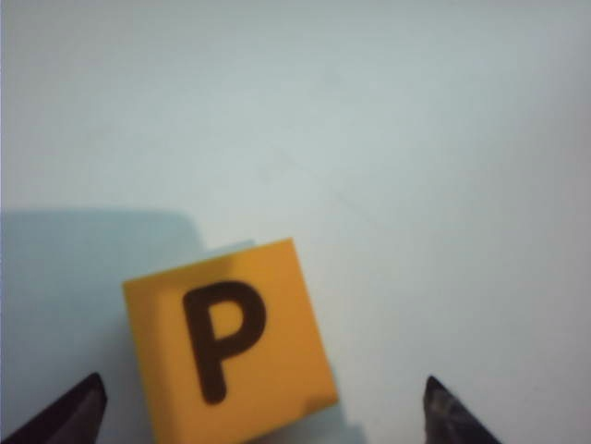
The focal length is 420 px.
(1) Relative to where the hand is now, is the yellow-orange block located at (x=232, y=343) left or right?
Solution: Left, judging by the image.
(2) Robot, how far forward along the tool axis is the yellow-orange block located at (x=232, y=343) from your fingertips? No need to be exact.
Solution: About 0.02m.
